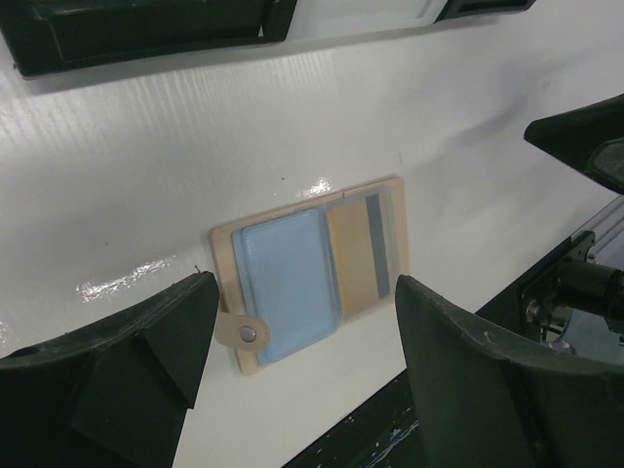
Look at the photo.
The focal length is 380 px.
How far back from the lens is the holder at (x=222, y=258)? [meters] 0.231 meters
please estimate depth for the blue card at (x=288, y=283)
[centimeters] 25.9 centimeters
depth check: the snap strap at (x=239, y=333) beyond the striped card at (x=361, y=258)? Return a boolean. False
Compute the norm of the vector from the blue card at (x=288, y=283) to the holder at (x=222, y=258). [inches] 2.0 inches
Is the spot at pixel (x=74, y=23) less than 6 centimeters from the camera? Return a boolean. False
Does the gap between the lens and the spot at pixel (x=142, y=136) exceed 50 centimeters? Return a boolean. False
